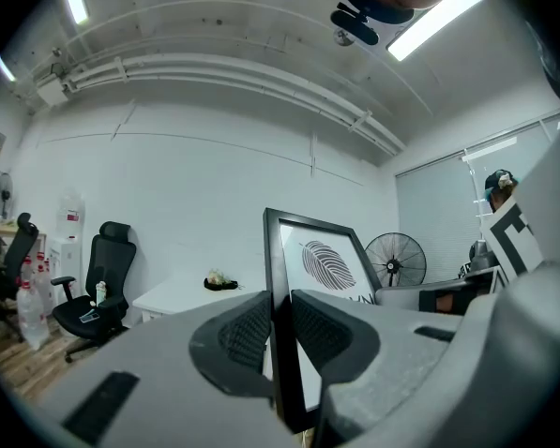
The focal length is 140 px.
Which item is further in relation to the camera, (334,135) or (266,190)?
(334,135)

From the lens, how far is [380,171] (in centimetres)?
210.7

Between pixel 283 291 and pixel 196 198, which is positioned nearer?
pixel 283 291

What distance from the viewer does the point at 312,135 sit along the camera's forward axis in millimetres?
1764

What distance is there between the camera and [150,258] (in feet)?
3.397

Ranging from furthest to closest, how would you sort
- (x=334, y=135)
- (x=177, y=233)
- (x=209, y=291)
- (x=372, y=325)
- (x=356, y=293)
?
(x=334, y=135)
(x=177, y=233)
(x=209, y=291)
(x=356, y=293)
(x=372, y=325)

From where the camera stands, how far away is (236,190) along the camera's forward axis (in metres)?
1.368

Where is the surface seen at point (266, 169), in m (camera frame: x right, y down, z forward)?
(-0.144, -0.606, 1.492)

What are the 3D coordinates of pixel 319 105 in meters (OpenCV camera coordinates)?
(0.465, -1.387, 1.332)

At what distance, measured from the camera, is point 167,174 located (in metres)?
1.154

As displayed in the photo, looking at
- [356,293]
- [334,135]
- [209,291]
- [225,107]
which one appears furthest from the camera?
[334,135]

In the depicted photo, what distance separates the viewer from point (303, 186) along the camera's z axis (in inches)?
63.46

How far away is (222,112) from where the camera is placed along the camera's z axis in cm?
140.1

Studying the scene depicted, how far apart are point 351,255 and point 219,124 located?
1.886m

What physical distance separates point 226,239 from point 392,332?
1.367m

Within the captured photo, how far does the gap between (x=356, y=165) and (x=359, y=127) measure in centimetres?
59.2

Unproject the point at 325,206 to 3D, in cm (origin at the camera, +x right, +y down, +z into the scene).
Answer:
(55.0, -21.2, 167.8)

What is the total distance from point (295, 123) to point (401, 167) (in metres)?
1.801

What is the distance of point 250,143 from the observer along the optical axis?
1.467m

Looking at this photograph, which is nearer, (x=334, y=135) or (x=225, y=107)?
(x=225, y=107)

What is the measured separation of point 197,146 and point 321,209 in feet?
5.163

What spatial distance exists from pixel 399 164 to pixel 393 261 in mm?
1573

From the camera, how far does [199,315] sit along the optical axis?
0.208 feet
